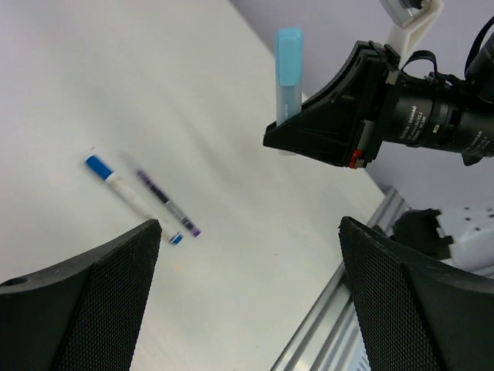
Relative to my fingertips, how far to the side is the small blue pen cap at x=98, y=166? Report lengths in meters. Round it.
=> Left by 0.18 meters.
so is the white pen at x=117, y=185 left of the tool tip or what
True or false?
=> True.
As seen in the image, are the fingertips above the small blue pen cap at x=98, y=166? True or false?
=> False.
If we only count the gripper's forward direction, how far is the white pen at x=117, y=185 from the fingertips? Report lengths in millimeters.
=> 147 millimeters.
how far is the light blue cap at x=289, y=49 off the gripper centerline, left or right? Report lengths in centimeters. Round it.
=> Right by 3 centimeters.
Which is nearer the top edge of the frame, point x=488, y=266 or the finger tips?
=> The finger tips.
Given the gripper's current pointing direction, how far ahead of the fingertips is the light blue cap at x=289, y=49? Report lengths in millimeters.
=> 172 millimeters.
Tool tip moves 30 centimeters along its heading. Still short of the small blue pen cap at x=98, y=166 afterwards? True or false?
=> False.
